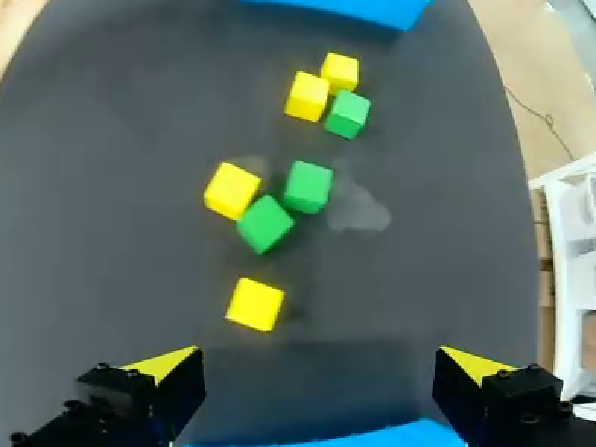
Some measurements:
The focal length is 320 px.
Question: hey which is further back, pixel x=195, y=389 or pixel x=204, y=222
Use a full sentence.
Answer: Of the two, pixel x=195, y=389 and pixel x=204, y=222, the farther is pixel x=204, y=222.

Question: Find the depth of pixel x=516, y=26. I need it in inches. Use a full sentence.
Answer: Relative to the camera, pixel x=516, y=26 sits at a depth of 61.9in.

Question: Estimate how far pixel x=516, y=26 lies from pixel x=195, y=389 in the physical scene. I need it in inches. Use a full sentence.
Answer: The straight-line distance between pixel x=195, y=389 and pixel x=516, y=26 is 102.4in.

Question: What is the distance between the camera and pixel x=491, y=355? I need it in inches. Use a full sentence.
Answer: The distance between the camera and pixel x=491, y=355 comes out to 10.4in.

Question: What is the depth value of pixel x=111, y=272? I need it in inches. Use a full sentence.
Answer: The depth of pixel x=111, y=272 is 9.0in.

